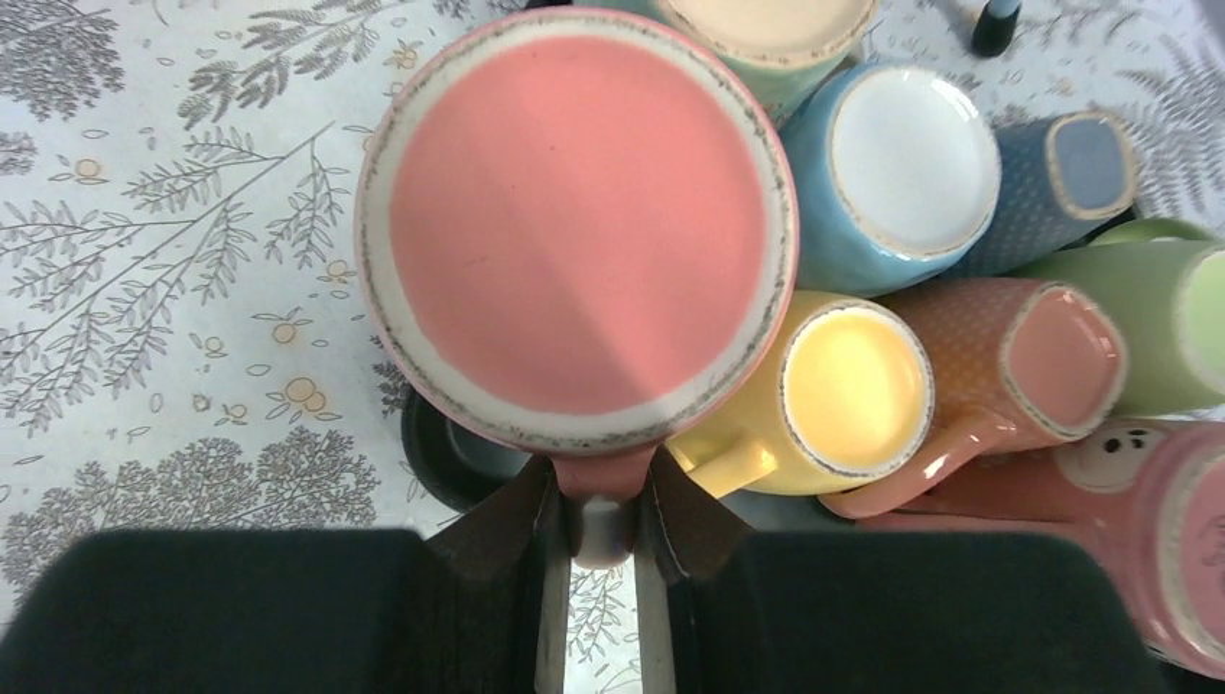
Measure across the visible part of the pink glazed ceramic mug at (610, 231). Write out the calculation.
True size: about 5.8 cm
Opposite edges: (354, 231), (796, 231)
Size in pixels = 796 - 354 = 442 px
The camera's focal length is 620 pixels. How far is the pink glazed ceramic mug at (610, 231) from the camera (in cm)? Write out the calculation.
Depth = focal length * true size / size in pixels = 620 * 5.8 / 442 = 8.1 cm
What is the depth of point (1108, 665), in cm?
2.9
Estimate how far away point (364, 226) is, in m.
0.079
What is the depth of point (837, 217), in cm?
21.4
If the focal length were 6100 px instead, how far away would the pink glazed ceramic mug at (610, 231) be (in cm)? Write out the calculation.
Depth = focal length * true size / size in pixels = 6100 * 5.8 / 442 = 80.0 cm
